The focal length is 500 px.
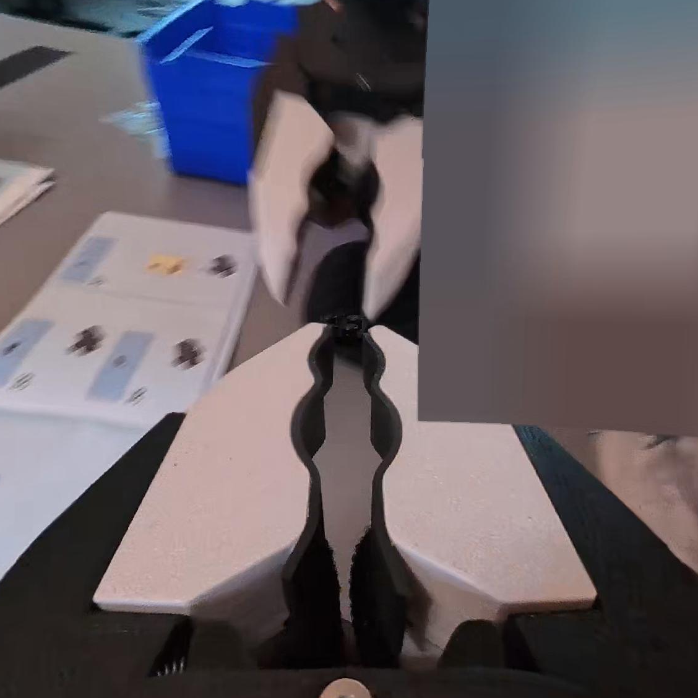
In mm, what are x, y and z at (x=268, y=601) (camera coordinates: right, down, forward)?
(-11, 35, 67)

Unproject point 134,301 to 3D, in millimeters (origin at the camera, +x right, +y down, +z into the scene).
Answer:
(-138, -28, 320)

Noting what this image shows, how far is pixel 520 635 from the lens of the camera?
0.192 ft

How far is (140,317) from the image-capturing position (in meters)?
0.310

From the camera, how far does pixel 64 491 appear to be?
221 mm

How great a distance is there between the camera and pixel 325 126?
23.0cm

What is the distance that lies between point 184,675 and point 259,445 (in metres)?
0.040

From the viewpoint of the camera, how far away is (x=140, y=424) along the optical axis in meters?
0.252

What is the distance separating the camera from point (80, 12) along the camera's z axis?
119.22 inches

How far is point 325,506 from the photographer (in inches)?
9.28

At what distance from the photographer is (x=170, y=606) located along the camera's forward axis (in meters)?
0.061

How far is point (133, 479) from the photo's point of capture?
8.0 centimetres

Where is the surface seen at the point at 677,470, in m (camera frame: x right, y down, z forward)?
(0.145, 0.056, 0.219)
